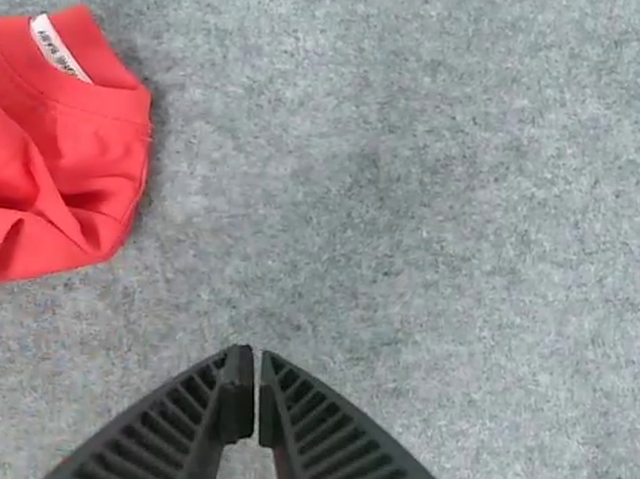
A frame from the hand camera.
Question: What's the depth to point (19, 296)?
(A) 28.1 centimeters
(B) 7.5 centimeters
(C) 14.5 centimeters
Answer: (A)

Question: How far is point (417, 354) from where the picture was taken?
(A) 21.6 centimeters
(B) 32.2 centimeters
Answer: (B)

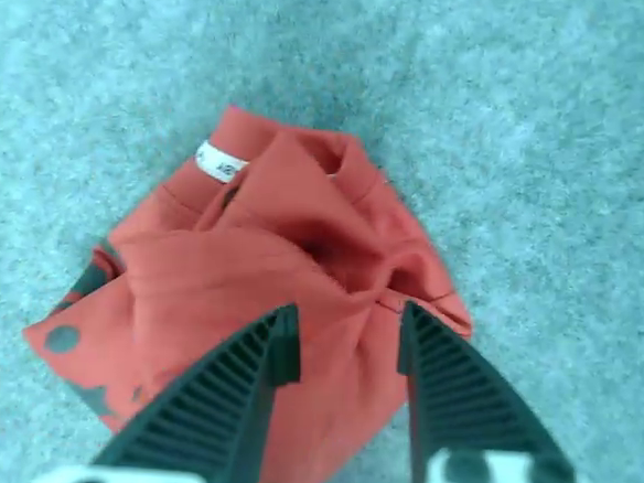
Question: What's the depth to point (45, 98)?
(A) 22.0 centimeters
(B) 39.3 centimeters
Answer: (A)

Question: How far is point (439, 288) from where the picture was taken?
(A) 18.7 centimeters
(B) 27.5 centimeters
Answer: (A)

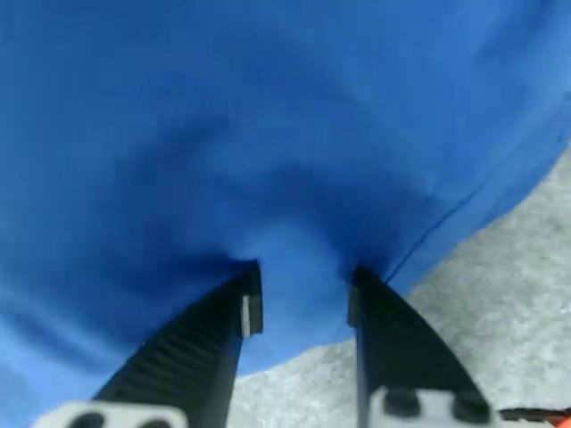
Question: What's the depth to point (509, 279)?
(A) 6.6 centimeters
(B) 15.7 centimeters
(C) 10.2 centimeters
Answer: (B)

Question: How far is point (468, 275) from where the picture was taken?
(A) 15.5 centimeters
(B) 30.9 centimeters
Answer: (A)

